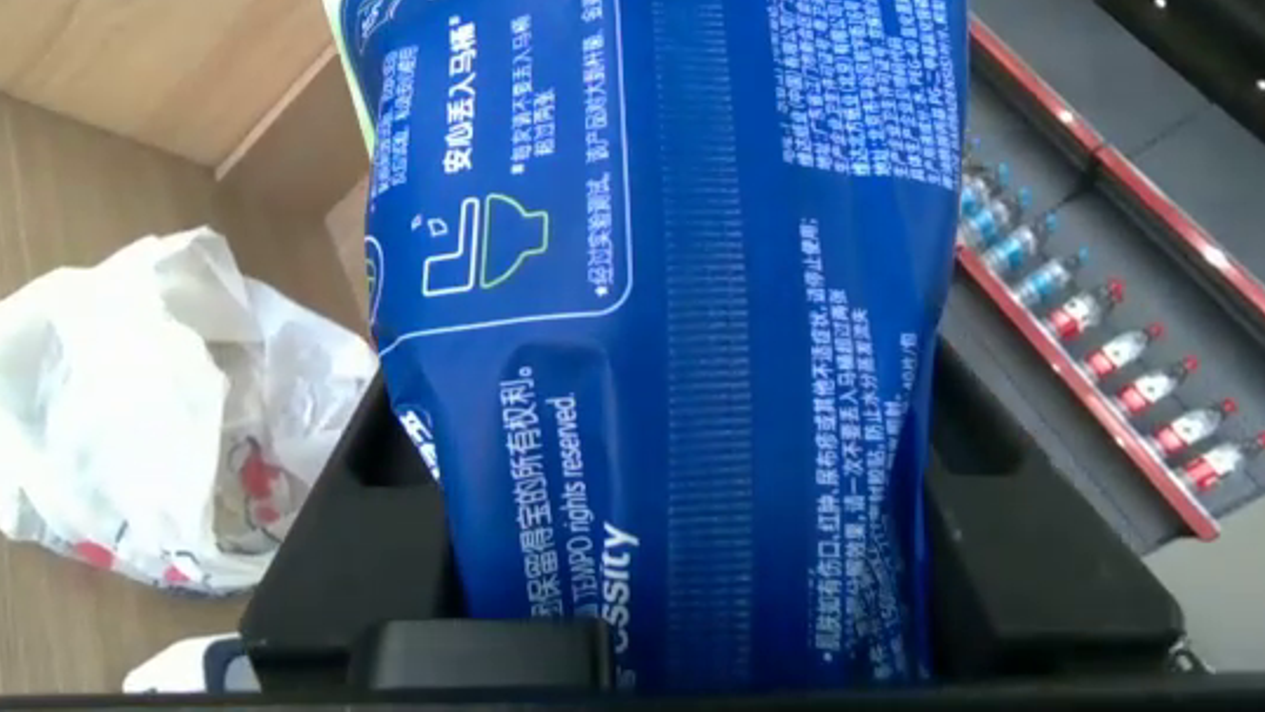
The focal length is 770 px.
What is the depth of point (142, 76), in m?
0.694
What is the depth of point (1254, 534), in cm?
167.4
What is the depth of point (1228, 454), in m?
1.663
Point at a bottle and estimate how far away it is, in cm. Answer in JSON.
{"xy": [1127, 346], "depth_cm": 176.4}
